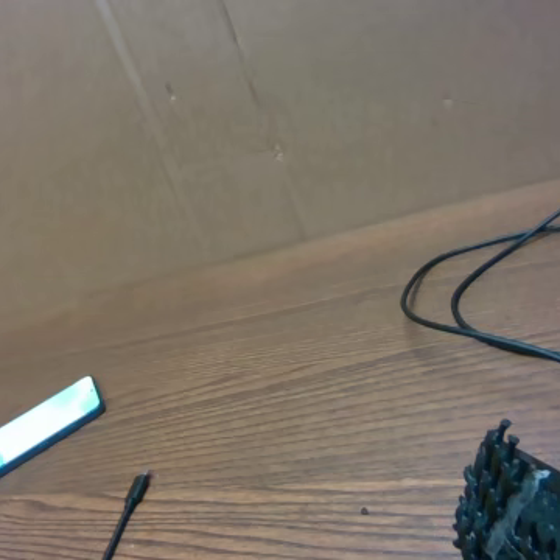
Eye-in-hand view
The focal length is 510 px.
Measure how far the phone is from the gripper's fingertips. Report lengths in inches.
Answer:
17.4 inches
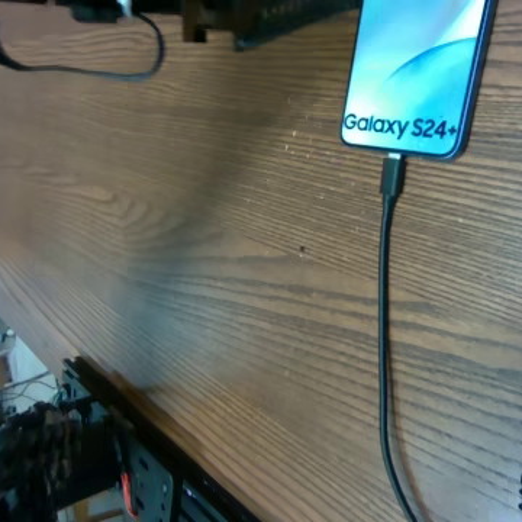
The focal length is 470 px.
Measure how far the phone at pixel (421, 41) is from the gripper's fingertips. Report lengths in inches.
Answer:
8.3 inches
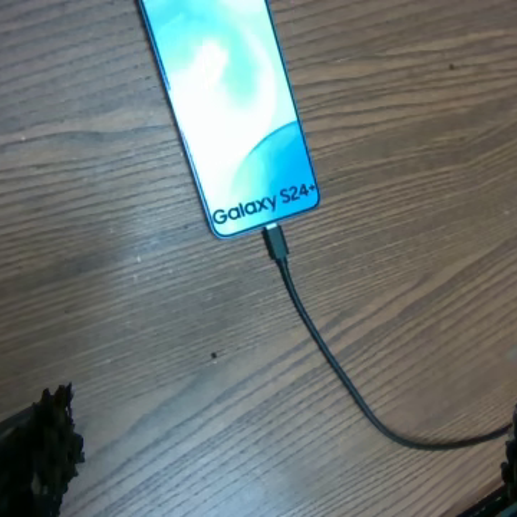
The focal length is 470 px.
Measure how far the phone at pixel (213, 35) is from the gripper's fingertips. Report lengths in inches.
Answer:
9.7 inches
